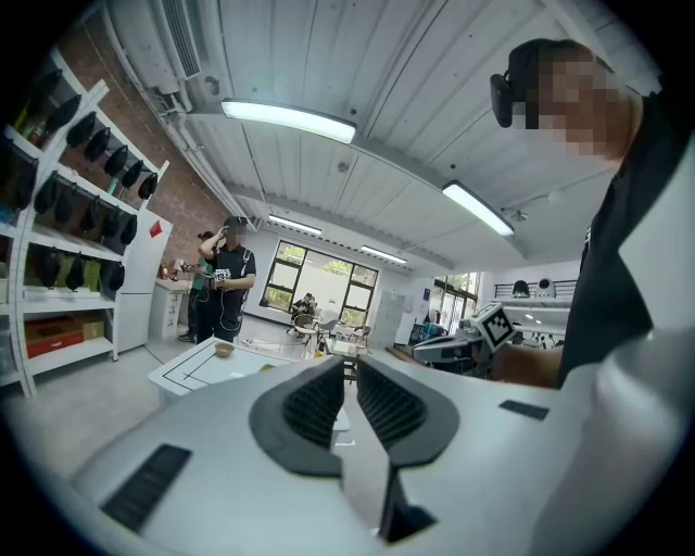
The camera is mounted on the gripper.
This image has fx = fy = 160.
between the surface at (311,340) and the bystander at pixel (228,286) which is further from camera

the surface at (311,340)

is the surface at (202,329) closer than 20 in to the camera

no

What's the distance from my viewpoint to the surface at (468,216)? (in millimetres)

2075 mm

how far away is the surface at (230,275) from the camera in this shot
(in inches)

48.6 in

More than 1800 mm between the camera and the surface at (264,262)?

yes

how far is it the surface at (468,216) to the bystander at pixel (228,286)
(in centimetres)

309.1 cm

